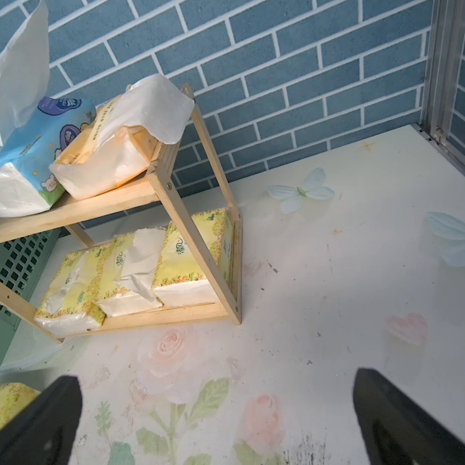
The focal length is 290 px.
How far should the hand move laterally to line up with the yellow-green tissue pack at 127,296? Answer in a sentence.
The lateral offset of the yellow-green tissue pack at 127,296 from the gripper fingertips is 11.4 cm left.
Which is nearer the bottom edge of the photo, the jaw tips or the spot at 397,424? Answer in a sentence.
The spot at 397,424 is nearer the bottom of the photo than the jaw tips.
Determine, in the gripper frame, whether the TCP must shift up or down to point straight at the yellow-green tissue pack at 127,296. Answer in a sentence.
To aim directly at the yellow-green tissue pack at 127,296, the end effector must shift, in its own frame, down.
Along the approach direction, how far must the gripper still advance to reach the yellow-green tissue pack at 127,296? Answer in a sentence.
Counting only the direction the gripper points, the yellow-green tissue pack at 127,296 is ahead of the jaw tips by 24.0 cm.
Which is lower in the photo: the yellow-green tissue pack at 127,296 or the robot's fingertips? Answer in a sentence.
The robot's fingertips are lower in the photo.
